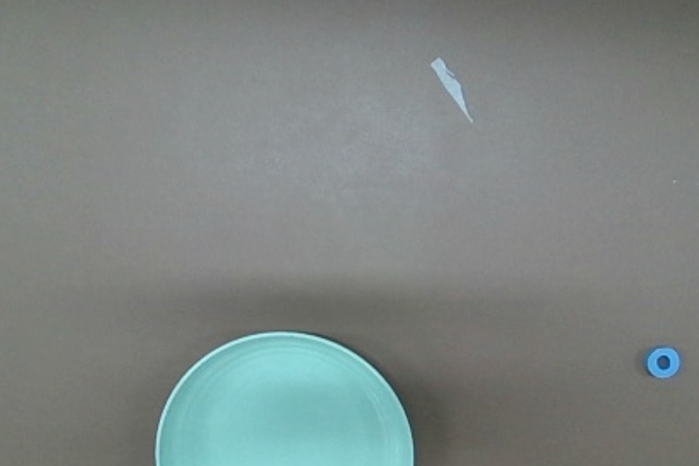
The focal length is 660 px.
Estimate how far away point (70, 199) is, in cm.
51.0
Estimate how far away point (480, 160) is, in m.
0.50
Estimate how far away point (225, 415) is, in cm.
52.0
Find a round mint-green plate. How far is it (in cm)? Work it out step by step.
Location: (284, 453)
Opposite edges: (157, 455), (412, 455)
Size in the image = 412 - 157 = 255 px
True size: about 19.6 cm
Depth = focal length * true size / size in the image = 660 * 19.6 / 255 = 50.7 cm
